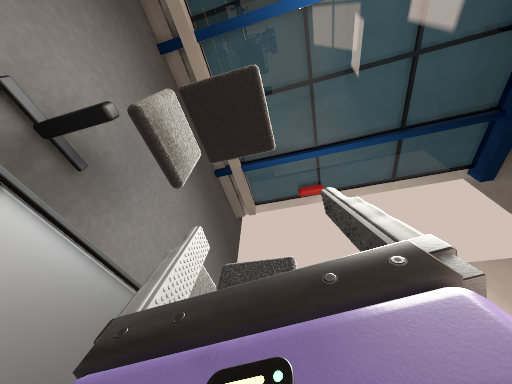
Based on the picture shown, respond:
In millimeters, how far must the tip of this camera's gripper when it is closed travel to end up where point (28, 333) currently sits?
406

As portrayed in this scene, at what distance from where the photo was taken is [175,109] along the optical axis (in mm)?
1282

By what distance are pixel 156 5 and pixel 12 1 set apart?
4.877ft

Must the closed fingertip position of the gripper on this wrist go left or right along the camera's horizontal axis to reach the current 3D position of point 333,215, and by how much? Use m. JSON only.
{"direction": "right", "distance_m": 0.053}

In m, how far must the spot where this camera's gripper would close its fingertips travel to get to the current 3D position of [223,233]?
3.081

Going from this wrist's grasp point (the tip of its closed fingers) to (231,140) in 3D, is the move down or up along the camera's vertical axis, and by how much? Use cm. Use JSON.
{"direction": "up", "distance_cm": 33.8}

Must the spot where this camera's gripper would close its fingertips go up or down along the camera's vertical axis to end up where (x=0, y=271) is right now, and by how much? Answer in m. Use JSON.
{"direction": "down", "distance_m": 0.086}

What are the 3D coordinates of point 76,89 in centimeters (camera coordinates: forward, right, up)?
(123.8, -109.3, 62.4)

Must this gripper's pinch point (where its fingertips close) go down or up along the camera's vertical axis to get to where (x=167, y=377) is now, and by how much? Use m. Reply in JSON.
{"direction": "down", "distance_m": 0.018}

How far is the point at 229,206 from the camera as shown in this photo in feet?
12.076

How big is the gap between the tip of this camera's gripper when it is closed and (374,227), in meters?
0.099

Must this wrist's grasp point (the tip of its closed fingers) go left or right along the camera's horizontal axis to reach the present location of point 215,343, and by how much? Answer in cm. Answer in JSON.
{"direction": "left", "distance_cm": 1.7}

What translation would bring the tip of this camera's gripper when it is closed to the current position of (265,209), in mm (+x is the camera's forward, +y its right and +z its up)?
(3703, 175, -309)

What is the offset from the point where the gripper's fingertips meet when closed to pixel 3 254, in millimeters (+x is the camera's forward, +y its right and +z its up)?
(106, -367, -64)

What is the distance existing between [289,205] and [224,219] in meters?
1.259

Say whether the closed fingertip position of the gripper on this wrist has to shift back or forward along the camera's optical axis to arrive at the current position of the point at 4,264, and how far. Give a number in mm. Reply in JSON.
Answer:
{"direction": "forward", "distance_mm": 105}

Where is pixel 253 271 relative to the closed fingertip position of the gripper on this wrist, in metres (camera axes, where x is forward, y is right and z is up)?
(0.958, -0.020, -0.422)

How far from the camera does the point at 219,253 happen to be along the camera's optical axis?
2873 mm

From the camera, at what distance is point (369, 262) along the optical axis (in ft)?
0.209

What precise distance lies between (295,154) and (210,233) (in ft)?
5.438
